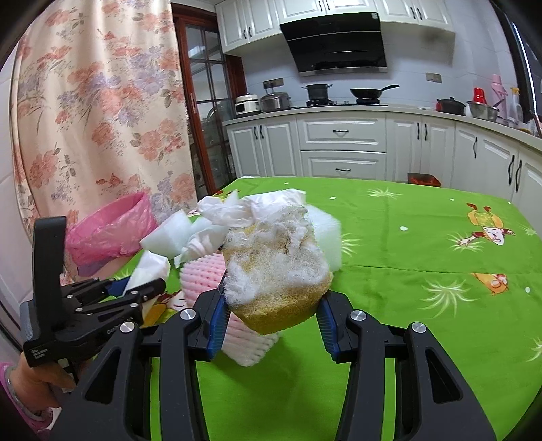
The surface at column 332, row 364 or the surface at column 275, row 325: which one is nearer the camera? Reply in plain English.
Between the surface at column 275, row 325 and the surface at column 332, row 364, the nearer to the camera turns out to be the surface at column 275, row 325.
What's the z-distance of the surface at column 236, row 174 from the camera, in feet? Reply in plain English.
Along the camera's viewing axis, the surface at column 236, row 174 is 7.8 ft out.
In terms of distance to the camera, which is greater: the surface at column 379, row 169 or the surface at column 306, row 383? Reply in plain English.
Between the surface at column 379, row 169 and the surface at column 306, row 383, the greater distance from the camera belongs to the surface at column 379, row 169.
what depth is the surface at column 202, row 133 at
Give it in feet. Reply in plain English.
From the viewpoint of this photo, the surface at column 202, row 133 is 6.1 ft away.
